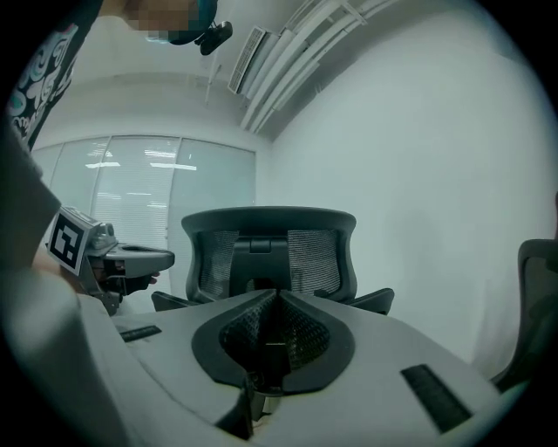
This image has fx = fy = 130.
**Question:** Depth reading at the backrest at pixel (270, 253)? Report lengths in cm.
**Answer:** 13.0 centimeters

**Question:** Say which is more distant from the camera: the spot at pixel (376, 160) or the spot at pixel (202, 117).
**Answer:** the spot at pixel (202, 117)

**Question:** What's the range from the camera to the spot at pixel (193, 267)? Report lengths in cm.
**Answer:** 22.1 centimeters

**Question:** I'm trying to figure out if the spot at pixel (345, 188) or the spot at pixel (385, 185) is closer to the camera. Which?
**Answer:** the spot at pixel (385, 185)

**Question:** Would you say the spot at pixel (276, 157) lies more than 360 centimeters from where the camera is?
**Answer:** nope

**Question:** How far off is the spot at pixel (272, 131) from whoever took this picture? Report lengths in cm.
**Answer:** 200.9 centimeters

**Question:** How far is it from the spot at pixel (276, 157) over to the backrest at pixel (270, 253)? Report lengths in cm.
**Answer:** 200.6 centimeters

